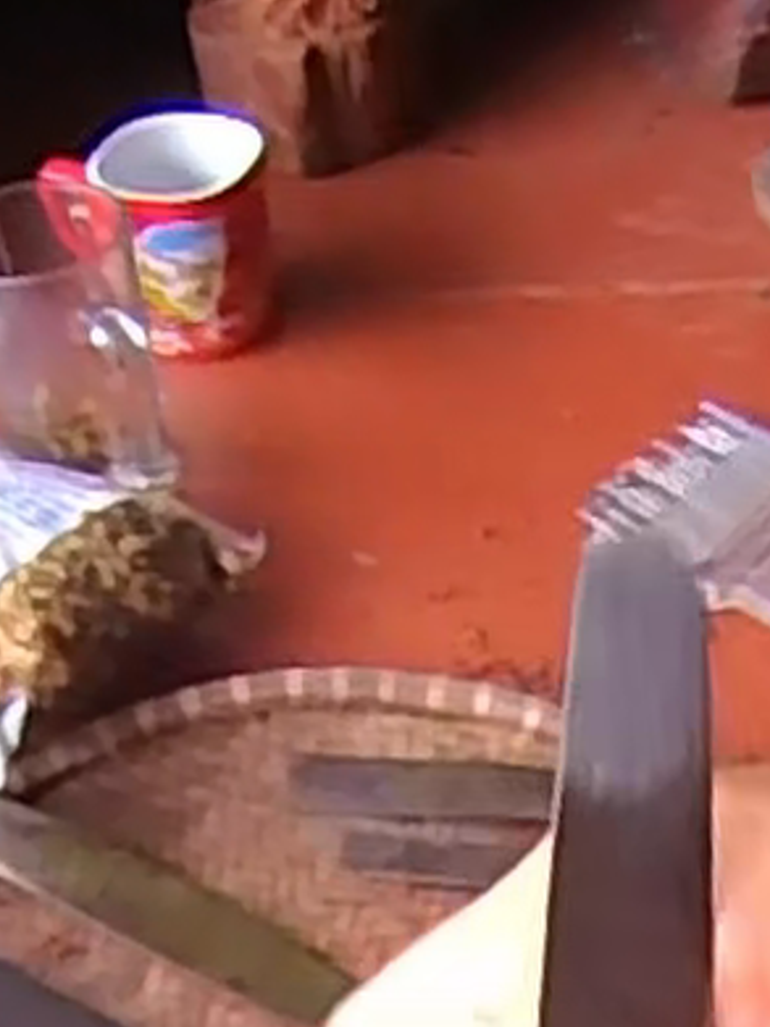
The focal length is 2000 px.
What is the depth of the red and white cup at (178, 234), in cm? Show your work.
Edges: (178, 109), (178, 359)
Real size ≈ 11.4 cm
Size in pixels = 359 − 109 = 250 px
Distance from the camera = focal length × real size / size in pixels = 2000 × 11.4 / 250 = 91.2 cm
